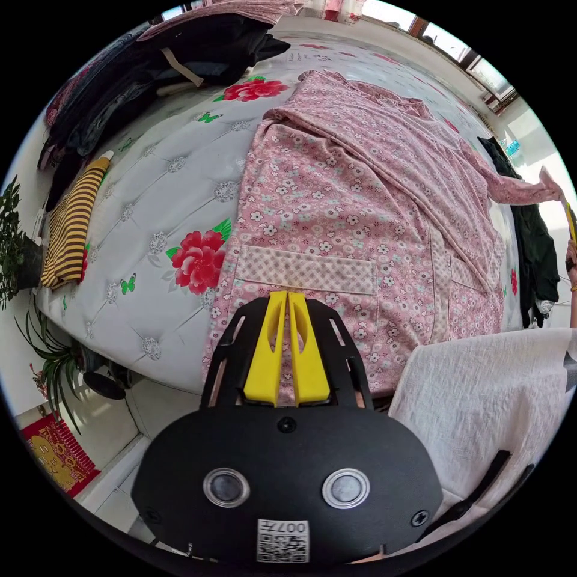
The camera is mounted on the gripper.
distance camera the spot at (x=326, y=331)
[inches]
3.5 in

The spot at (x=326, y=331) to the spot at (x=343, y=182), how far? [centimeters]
18.8 cm

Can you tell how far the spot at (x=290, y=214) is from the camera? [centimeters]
16.9 cm

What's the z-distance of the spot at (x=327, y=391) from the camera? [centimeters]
6.1 cm

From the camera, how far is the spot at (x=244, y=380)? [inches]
2.6 in

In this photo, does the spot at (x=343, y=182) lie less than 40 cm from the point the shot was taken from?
yes

